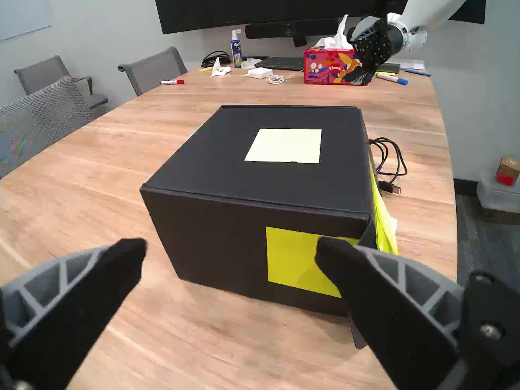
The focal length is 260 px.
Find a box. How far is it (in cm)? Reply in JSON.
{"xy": [240, 225], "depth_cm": 23.6}
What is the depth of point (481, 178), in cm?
120.9
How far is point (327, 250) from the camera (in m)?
0.10
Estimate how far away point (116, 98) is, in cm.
228.1
